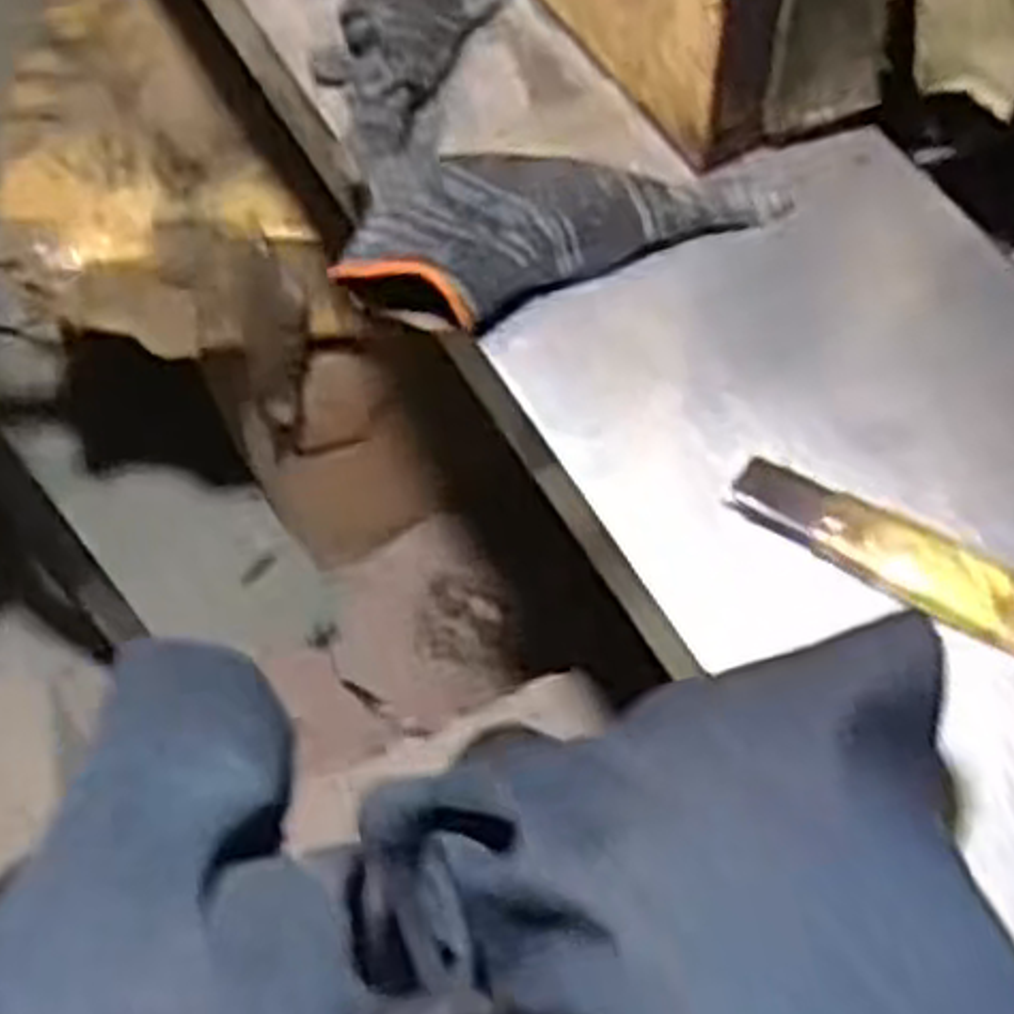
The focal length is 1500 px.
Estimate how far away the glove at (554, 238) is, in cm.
62.5
